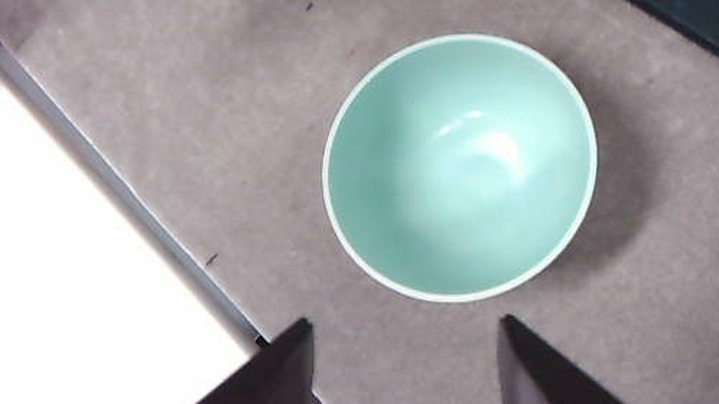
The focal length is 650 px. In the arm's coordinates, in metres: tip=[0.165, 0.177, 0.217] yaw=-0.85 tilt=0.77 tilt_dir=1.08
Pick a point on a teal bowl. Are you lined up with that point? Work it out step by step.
Teal bowl: at (459, 155)
Going straight down, the gripper lands at: (537, 384)
Offset right in the image: about -0.032 m
Offset up in the image: about 0.112 m
Image right, in the arm's axes = (cos(yaw), sin(yaw)) = (cos(-0.85), sin(-0.85)) = (0.660, -0.751)
Image up, in the arm's axes = (-sin(yaw), cos(yaw)) = (0.751, 0.660)
Move = offset right * image right + offset up * image up = -0.032 * (0.660, -0.751) + 0.112 * (0.751, 0.660) = (0.063, 0.098) m
New position = tip + move = (0.165, 0.177) + (0.063, 0.098) = (0.228, 0.275) m
Length of the move = sqrt(0.063^2 + 0.098^2) = 0.117 m
Lined up (within 0.02 m)? 0.117 >= 0.02, so no
